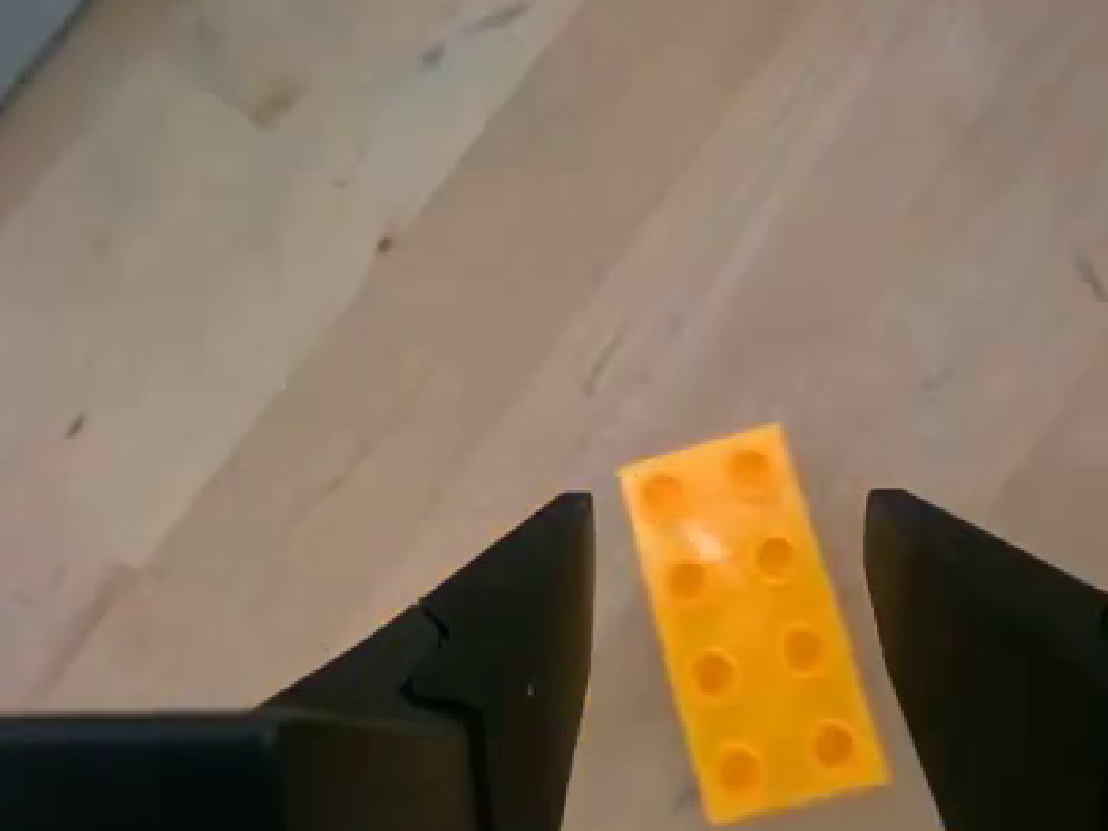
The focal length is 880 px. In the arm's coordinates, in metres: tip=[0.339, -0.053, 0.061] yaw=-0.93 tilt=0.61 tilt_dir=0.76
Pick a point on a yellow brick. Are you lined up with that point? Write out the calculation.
Yellow brick: pixel (750, 622)
Going straight down, the gripper lands at: (723, 542)
Offset right in the image ~ 0.005 m
Offset up in the image ~ -0.014 m
Image right, in the arm's axes = (cos(yaw), sin(yaw)) = (cos(-0.93), sin(-0.93)) = (0.598, -0.802)
Image up, in the arm's axes = (-sin(yaw), cos(yaw)) = (0.802, 0.598)
Move = offset right * image right + offset up * image up = 0.005 * (0.598, -0.802) + (-0.014) * (0.802, 0.598) = (-0.008, -0.012) m
Target = tip + move = (0.339, -0.053) + (-0.008, -0.012) = (0.331, -0.065) m
Distance to move = sqrt((-0.008)**2 + (-0.012)**2) = 0.014 m
Lined up (within 0.02 m)? 0.014 < 0.02, so yes
